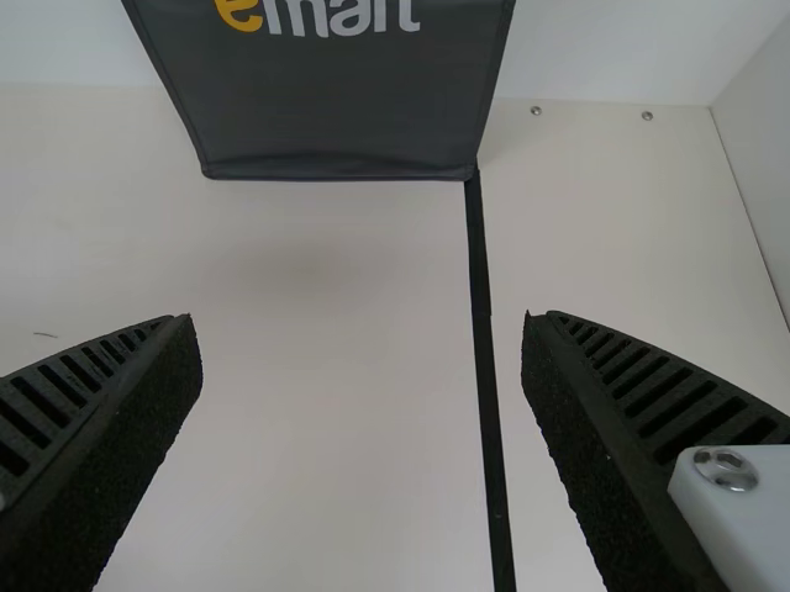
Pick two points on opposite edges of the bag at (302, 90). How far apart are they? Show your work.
Actual size ≈ 29.0 cm
Edges: (167, 90), (493, 90)
Apparent size = 493 - 167 = 326 px
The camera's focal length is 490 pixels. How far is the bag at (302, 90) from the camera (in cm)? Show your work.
Depth = focal length * actual size / apparent size = 490 * 29.0 / 326 = 43.6 cm
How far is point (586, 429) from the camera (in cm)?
8.1
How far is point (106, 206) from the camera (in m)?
0.505
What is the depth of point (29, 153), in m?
0.529
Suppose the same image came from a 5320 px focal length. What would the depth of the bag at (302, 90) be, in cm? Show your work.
Depth = focal length * actual size / apparent size = 5320 * 29.0 / 326 = 473.3 cm
